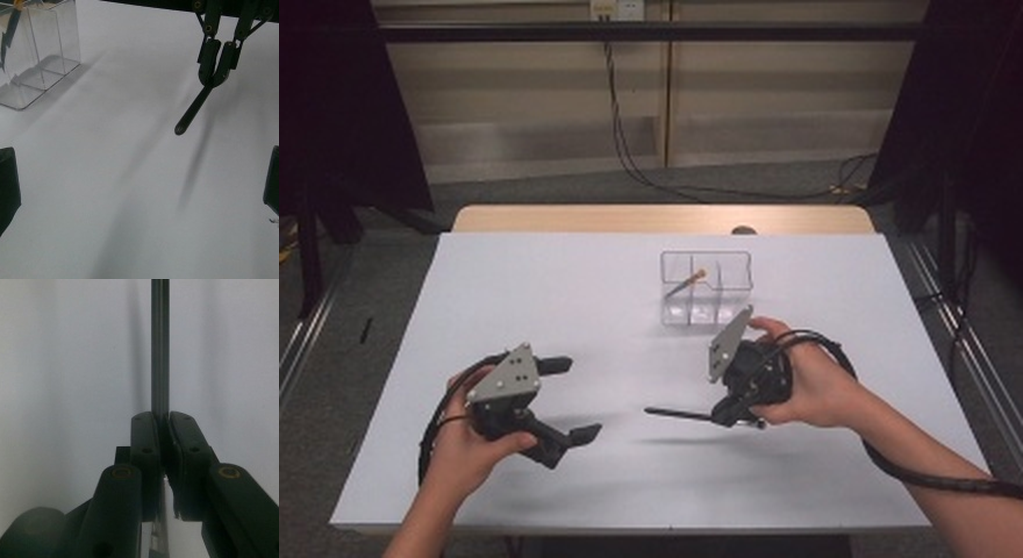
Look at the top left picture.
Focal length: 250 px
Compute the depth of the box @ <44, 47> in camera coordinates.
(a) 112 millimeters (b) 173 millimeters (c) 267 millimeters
(c)
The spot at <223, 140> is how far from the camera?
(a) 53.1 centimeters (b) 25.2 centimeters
(b)
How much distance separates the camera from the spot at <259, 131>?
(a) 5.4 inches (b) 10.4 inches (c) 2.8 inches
(b)
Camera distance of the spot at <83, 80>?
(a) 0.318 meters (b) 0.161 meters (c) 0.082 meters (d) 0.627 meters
(a)
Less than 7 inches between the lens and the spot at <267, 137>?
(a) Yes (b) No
(b)
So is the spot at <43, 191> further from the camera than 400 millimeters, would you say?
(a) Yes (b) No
(b)
